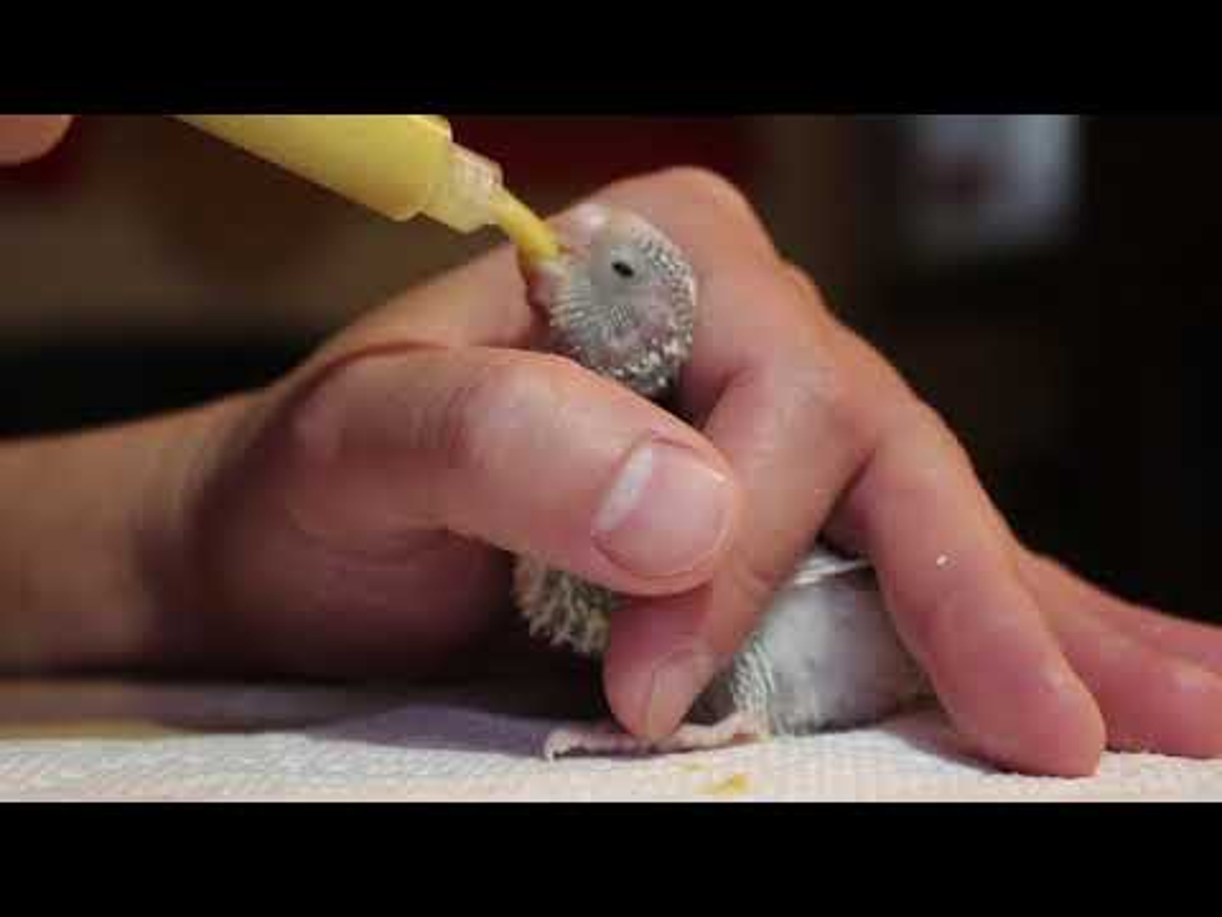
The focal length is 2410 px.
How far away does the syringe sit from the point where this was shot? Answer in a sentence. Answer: Its depth is about 31.4 cm.
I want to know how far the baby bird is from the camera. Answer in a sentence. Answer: It's roughly 33.8 cm from the lens.
